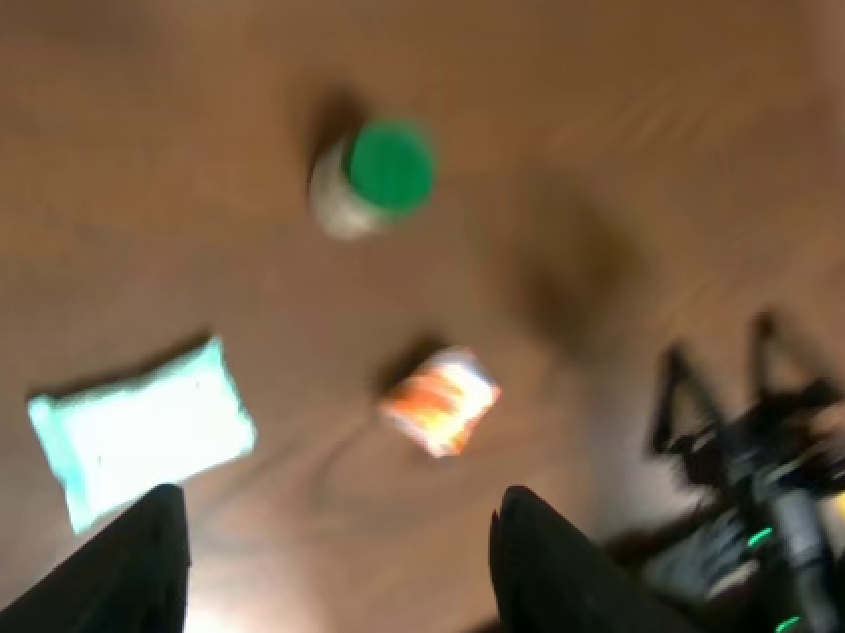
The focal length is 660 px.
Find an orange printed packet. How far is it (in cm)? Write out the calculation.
Pixel: (440, 402)
Opposite edges: (411, 436), (481, 366)
Span in the image = sqrt((481 - 411)^2 + (436 - 366)^2) = 99 px
Actual span ≈ 8.0 cm
Distance = focal length * actual span / span in the image = 660 * 8.0 / 99 = 53.3 cm
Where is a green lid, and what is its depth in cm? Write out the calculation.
Pixel: (392, 158)
Opposite edges: (389, 121), (389, 212)
Span in the image = 212 - 121 = 91 px
Actual span ≈ 6.5 cm
Distance = focal length * actual span / span in the image = 660 * 6.5 / 91 = 47.1 cm
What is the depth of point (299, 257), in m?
0.513
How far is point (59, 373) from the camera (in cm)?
43.7
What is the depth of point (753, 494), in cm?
42.5
